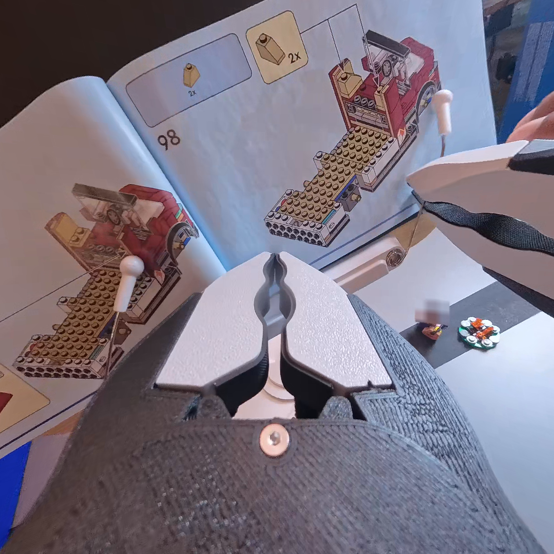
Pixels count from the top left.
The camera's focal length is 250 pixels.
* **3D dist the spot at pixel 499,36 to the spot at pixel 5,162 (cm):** 324
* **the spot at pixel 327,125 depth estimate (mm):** 124
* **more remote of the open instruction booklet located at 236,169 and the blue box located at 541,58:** blue box
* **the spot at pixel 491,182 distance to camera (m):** 0.10
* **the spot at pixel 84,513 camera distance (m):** 0.04
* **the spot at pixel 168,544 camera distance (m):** 0.04
